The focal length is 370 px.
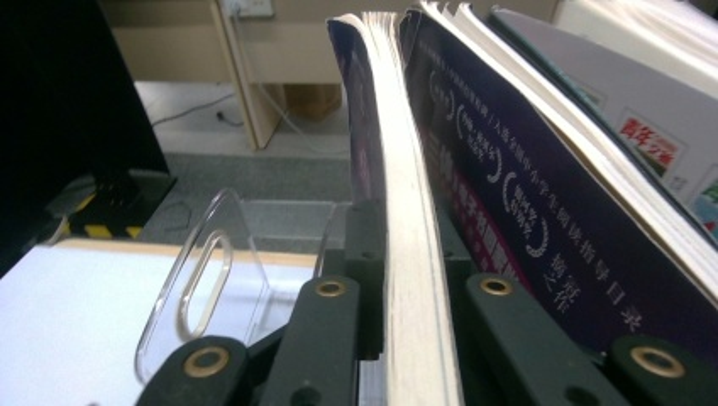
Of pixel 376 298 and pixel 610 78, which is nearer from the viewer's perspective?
pixel 376 298

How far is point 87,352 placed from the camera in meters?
0.336

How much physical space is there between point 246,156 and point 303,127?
1.106ft

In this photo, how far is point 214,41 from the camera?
55.96 inches

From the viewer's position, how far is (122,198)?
1450 millimetres

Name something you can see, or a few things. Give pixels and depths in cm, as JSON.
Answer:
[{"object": "thicker pale-covered volume", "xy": [644, 127], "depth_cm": 11.8}, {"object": "upright dark-covered paperback book", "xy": [407, 254], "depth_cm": 7.8}]

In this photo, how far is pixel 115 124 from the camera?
4.243ft

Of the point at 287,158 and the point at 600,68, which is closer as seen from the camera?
the point at 600,68

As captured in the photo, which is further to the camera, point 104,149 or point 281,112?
point 281,112

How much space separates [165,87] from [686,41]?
2599 mm

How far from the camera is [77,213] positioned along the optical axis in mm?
1394

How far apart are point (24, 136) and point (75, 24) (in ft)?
1.438

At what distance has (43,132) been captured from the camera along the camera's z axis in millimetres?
1274

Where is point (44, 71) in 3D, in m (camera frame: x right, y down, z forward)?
(-0.958, -0.403, 1.115)

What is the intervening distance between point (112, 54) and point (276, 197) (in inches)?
27.98

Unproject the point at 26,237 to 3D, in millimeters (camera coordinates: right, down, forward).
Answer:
(-1155, 118, 1268)

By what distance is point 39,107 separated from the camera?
48.35 inches

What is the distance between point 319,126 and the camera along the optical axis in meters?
1.877
